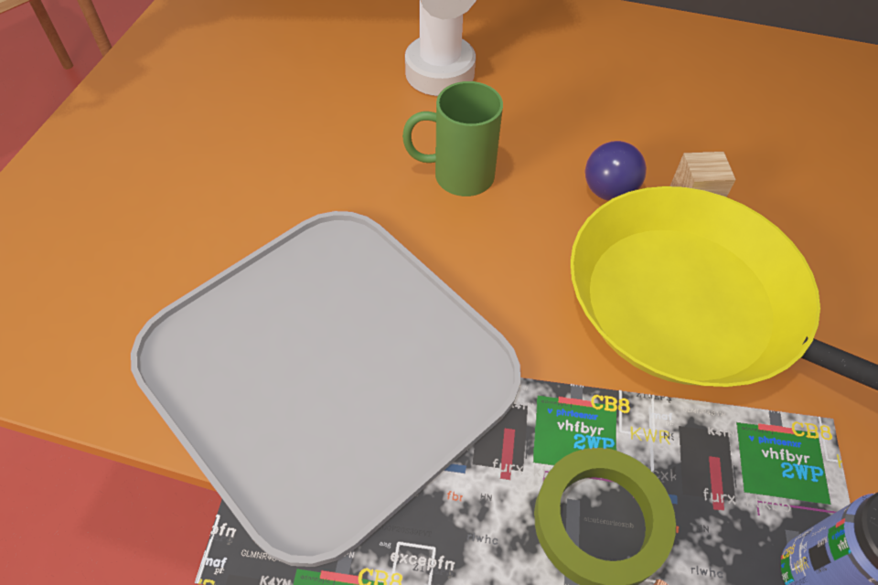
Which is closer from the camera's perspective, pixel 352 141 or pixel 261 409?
pixel 261 409

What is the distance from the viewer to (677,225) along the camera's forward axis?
29.95 inches

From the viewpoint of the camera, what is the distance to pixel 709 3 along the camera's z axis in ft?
3.231

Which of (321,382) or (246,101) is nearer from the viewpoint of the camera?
(321,382)

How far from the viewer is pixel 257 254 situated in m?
0.725

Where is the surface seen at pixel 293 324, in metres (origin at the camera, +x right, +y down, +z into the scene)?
(-0.145, 0.031, 0.687)

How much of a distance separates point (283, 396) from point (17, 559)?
2.951 ft

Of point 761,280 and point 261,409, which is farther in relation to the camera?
point 761,280

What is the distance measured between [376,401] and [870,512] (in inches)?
15.47

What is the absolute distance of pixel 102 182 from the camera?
797 millimetres

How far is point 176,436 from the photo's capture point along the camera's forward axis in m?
0.609

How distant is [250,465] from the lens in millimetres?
604

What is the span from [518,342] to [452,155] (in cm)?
21.6

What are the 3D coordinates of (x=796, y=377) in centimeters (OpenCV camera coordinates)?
(34.5, 8.2, 66.7)

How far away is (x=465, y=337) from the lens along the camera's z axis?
681mm

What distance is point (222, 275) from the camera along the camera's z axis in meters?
0.709

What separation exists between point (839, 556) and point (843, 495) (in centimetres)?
14.0
